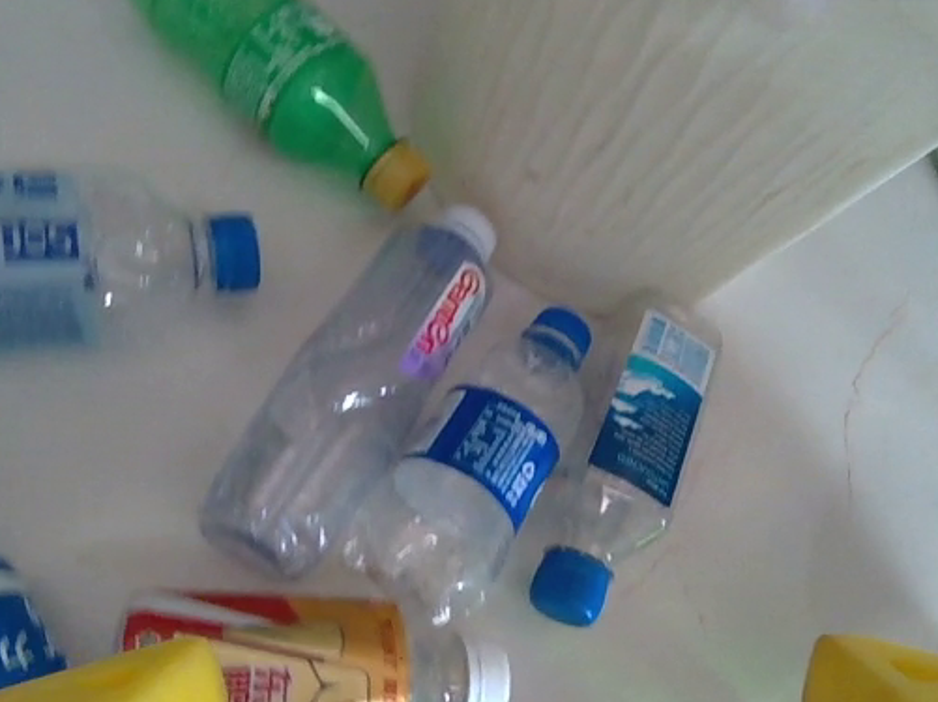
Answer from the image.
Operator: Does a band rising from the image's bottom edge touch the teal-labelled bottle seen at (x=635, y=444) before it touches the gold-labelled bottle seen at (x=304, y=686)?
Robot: No
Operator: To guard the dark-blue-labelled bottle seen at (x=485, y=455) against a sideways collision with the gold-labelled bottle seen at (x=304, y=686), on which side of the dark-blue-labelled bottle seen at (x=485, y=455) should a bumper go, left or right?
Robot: Left
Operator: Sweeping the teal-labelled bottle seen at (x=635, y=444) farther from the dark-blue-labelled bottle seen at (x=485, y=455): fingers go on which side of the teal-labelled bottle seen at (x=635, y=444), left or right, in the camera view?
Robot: Left
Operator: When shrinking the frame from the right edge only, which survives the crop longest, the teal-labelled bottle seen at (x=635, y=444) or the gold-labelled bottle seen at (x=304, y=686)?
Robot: The gold-labelled bottle
